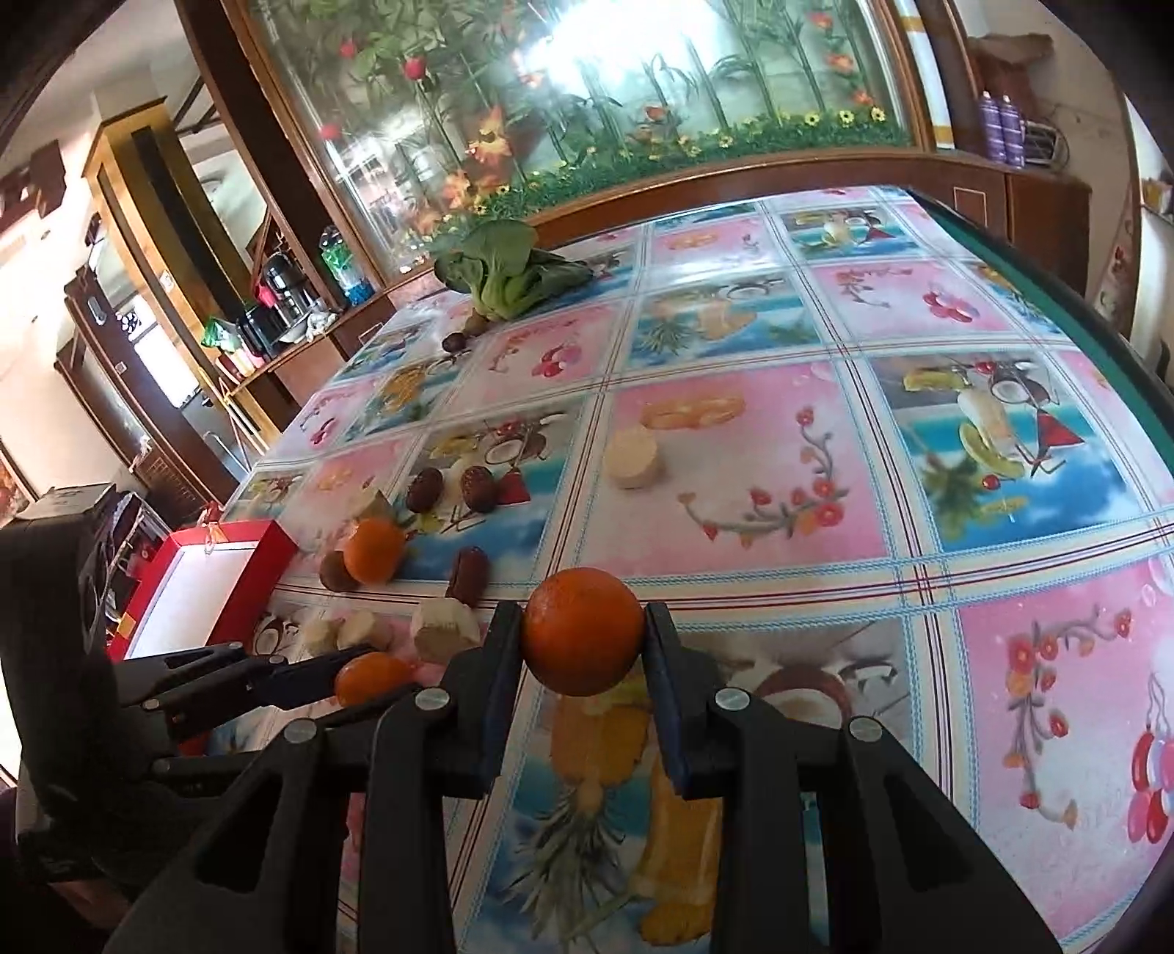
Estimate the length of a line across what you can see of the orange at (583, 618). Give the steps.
Physical size ≈ 3.2 cm
Opposite edges: (575, 696), (589, 568)
Size in the image = √((589 − 575)² + (696 − 568)²) = 129 px
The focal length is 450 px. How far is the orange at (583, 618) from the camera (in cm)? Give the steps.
Depth = focal length × physical size / size in the image = 450 × 3.2 / 129 = 11.2 cm
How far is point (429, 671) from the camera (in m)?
0.162
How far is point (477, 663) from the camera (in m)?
0.090
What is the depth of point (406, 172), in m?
1.020
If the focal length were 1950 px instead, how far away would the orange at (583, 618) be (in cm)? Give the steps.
Depth = focal length × physical size / size in the image = 1950 × 3.2 / 129 = 48.4 cm
